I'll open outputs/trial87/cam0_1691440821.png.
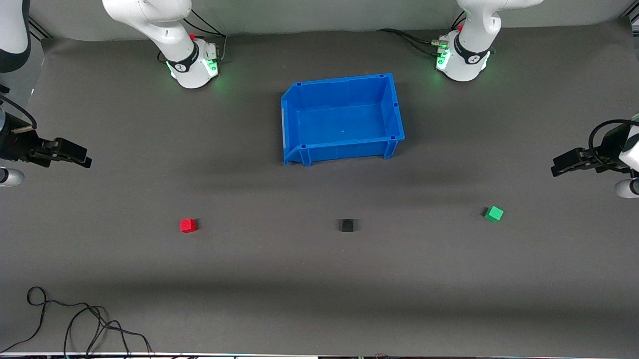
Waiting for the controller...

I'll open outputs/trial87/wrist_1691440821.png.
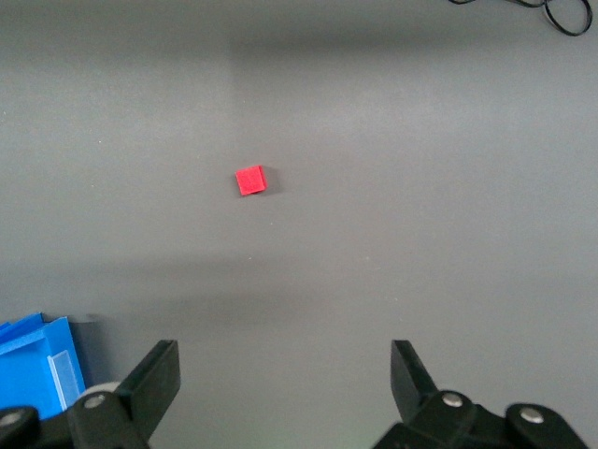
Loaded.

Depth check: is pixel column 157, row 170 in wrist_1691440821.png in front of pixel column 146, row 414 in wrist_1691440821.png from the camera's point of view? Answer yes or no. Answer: No.
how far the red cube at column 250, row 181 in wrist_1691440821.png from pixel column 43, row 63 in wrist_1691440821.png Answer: Approximately 356 mm.
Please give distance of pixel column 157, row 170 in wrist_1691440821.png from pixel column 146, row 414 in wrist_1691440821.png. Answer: Approximately 496 mm.
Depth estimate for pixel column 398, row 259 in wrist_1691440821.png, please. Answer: Approximately 582 mm.
